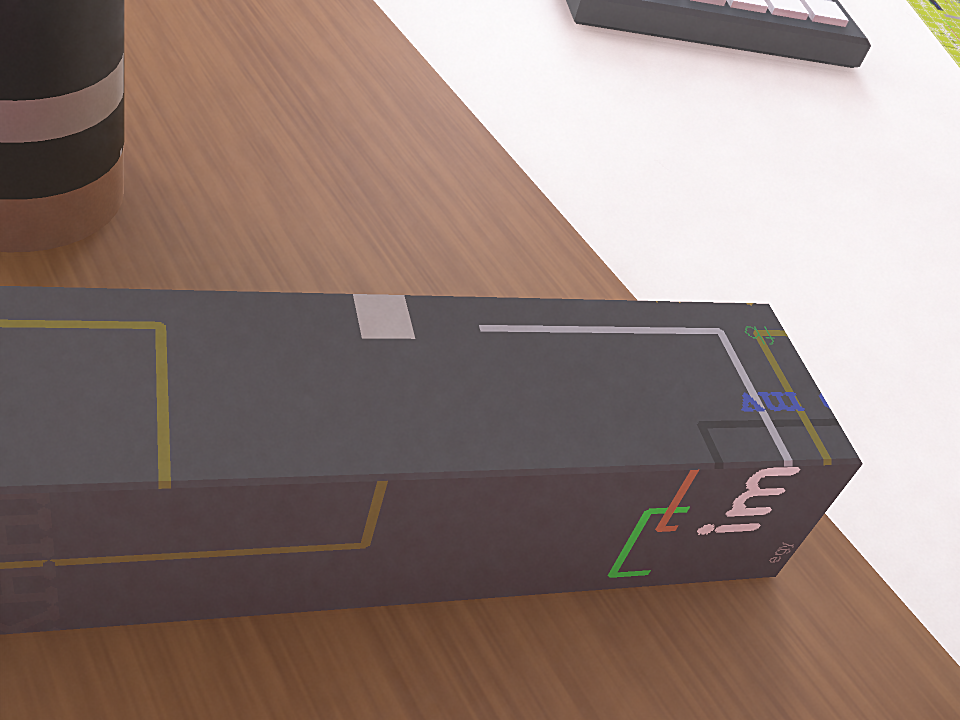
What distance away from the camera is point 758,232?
0.34 meters

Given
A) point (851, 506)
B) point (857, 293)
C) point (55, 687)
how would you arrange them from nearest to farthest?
1. point (55, 687)
2. point (851, 506)
3. point (857, 293)

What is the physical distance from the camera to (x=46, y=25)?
0.662 ft

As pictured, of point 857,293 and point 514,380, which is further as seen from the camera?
point 857,293

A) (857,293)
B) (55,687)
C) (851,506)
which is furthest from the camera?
(857,293)

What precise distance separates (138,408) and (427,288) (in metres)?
0.11

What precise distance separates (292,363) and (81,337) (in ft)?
0.11

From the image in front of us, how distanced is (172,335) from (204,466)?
28 millimetres

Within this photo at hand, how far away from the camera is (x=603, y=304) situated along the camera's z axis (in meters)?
0.21

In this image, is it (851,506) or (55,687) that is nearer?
(55,687)

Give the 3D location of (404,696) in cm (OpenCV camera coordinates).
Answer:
(-1.3, 5.9, 18.2)

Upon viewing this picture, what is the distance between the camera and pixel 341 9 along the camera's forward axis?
0.35 metres

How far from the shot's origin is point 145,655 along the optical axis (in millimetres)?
176

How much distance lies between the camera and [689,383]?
19.7cm

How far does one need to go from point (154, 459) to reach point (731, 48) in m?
0.35

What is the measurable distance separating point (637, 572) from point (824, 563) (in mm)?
49

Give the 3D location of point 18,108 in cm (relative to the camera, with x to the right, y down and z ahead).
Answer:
(-9.3, -5.1, 21.1)

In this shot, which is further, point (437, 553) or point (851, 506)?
point (851, 506)

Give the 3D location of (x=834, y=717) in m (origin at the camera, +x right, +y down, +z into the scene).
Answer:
(0.068, 0.069, 0.200)

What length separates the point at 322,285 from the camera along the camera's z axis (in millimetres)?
252

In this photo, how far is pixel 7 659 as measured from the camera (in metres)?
0.17

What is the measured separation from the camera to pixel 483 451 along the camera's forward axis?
173 millimetres

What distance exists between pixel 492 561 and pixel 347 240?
10.8 cm
